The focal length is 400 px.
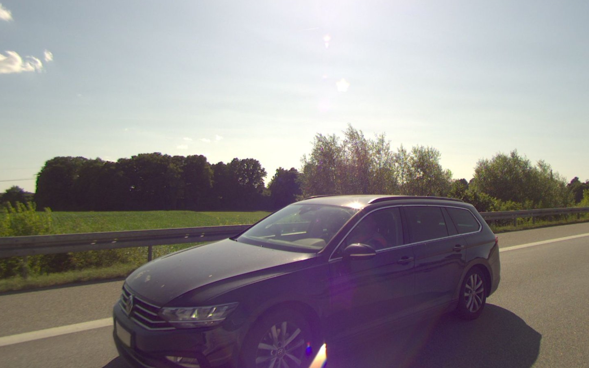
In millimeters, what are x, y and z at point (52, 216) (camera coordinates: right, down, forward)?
(-5982, 780, 10394)

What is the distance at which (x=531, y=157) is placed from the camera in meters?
30.0

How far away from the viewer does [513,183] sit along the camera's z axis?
2975cm

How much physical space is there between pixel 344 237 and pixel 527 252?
256 inches

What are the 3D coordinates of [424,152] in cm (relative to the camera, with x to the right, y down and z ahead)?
(758, -177, 2300)

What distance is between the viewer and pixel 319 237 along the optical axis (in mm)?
5139

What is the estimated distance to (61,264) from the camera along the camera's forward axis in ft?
32.2

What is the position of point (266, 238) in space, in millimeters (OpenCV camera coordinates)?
(-303, 595, 4582)

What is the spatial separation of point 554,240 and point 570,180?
1052 inches

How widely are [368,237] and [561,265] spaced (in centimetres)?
537

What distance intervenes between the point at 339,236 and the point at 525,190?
29309 mm

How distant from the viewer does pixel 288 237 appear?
4805mm

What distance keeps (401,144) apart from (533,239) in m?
12.6

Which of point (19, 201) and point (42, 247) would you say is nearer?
point (42, 247)

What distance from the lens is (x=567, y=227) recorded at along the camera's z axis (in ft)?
54.7

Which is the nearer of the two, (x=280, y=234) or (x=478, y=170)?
(x=280, y=234)

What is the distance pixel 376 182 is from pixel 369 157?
2.48 meters

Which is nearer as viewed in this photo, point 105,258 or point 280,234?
point 280,234

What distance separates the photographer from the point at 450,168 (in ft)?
87.3

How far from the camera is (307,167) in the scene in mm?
19253

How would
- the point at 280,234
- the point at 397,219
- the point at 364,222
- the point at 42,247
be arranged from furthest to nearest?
the point at 42,247, the point at 364,222, the point at 280,234, the point at 397,219

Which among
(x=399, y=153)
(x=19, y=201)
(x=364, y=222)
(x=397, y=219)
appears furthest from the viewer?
(x=399, y=153)

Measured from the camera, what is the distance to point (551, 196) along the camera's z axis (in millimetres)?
29044
